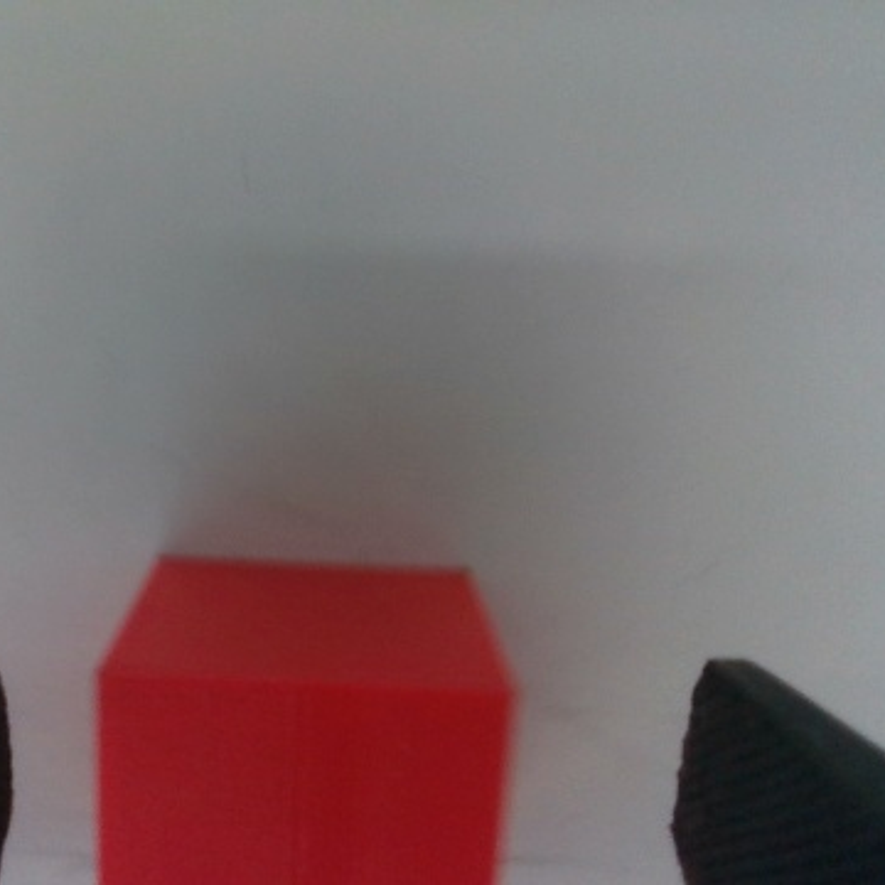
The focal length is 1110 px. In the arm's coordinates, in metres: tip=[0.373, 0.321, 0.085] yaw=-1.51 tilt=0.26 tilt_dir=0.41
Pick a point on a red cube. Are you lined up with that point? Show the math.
Red cube: pixel (303, 714)
Going straight down, the gripper lands at: (352, 667)
Error right in the image: about -0.005 m
Error up in the image: about -0.007 m
Image right, in the arm's axes = (cos(yaw), sin(yaw)) = (cos(-1.51), sin(-1.51)) = (0.061, -0.998)
Image up, in the arm's axes = (-sin(yaw), cos(yaw)) = (0.998, 0.061)
Move = error right * image right + error up * image up = -0.005 * (0.061, -0.998) + (-0.007) * (0.998, 0.061) = (-0.007, 0.005) m
Target = tip + move = (0.373, 0.321) + (-0.007, 0.005) = (0.366, 0.326) m
Length of the move = sqrt((-0.007)^2 + 0.005^2) = 0.009 m
Lined up (within 0.02 m)? 0.009 < 0.02, so yes
